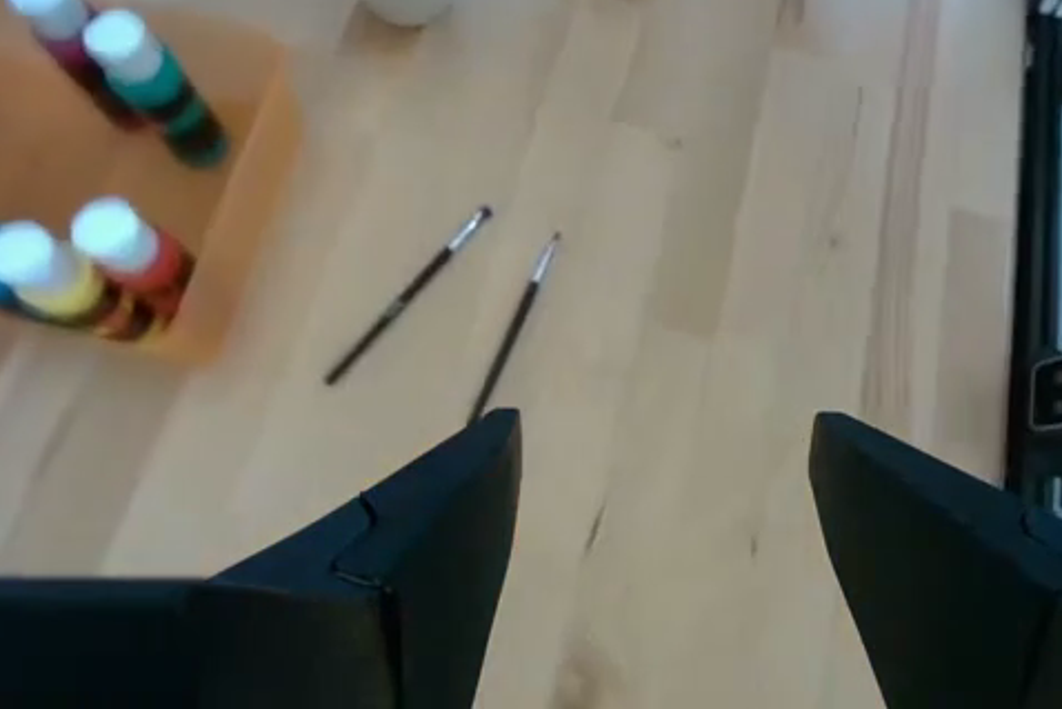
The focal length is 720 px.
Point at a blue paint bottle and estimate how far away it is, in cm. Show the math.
Location: (149, 78)
Opposite edges: (95, 18), (220, 159)
Apparent span = √((220 − 95)² + (159 − 18)²) = 188 px
Actual span ≈ 9.9 cm
Depth = focal length × actual span ÷ apparent span = 720 × 9.9 ÷ 188 = 37.9 cm
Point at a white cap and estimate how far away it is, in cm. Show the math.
Location: (118, 43)
Opposite edges: (104, 66), (145, 25)
Apparent span = √((145 − 104)² + (66 − 25)²) = 58 px
Actual span ≈ 2.8 cm
Depth = focal length × actual span ÷ apparent span = 720 × 2.8 ÷ 58 = 34.8 cm
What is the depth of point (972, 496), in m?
0.08
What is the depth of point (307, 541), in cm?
6.5
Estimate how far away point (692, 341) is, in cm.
43.3
